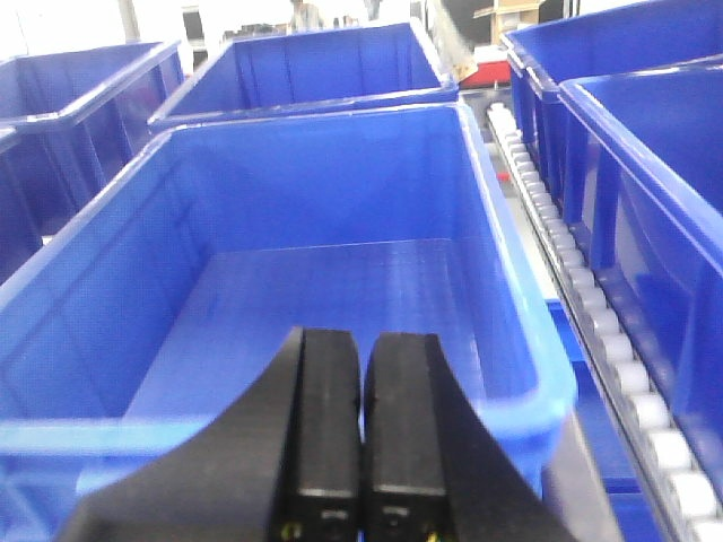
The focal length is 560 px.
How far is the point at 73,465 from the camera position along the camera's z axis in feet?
0.799

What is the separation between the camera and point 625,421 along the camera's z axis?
1.427ft

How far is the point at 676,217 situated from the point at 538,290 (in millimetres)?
126

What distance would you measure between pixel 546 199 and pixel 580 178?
14.7 centimetres

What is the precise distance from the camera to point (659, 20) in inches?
34.85

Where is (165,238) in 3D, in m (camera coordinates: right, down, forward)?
(-0.179, -0.007, 0.551)

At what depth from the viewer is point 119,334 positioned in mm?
455

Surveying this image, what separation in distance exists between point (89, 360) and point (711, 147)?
0.658 metres

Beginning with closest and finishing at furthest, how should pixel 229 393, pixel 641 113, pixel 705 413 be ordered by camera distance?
pixel 705 413 → pixel 229 393 → pixel 641 113

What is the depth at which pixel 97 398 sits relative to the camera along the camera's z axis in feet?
1.385

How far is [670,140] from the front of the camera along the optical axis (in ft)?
2.043

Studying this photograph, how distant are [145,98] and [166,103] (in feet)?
0.796

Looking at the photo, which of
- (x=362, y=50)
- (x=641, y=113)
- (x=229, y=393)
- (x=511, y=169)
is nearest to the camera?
(x=229, y=393)

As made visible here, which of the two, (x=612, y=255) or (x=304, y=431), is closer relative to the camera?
(x=304, y=431)

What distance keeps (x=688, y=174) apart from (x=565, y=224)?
0.143m

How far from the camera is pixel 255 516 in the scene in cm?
6.1

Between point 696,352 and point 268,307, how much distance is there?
369 millimetres

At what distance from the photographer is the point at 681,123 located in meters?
0.611

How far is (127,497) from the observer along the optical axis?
62 millimetres

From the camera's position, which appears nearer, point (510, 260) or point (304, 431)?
point (304, 431)

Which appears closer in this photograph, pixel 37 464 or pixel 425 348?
pixel 425 348

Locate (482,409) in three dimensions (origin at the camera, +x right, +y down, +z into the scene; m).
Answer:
(0.055, 0.067, 0.229)

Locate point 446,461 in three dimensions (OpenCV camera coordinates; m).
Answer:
(0.014, 0.031, 0.081)
